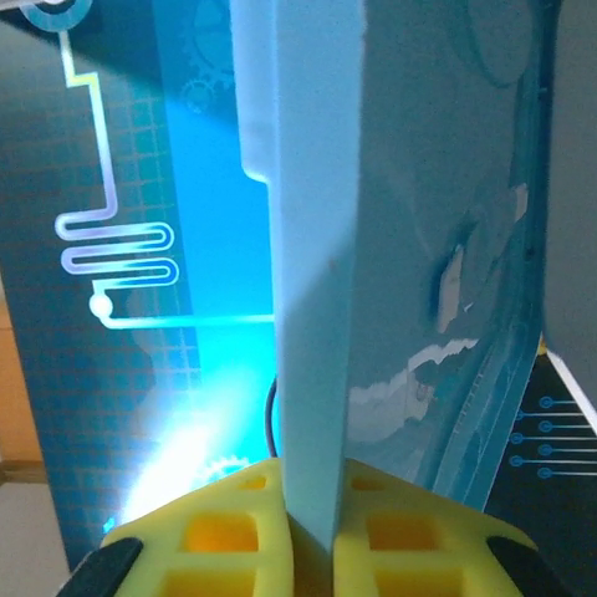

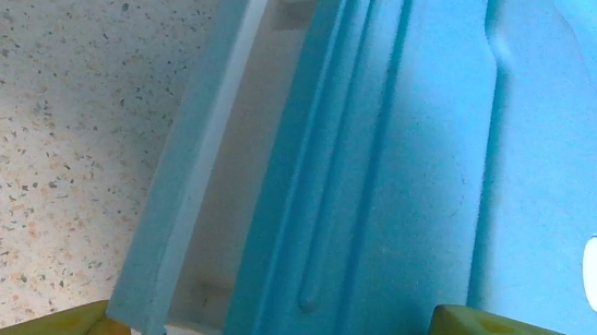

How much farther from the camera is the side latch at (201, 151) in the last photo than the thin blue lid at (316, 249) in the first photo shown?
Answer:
1 inch
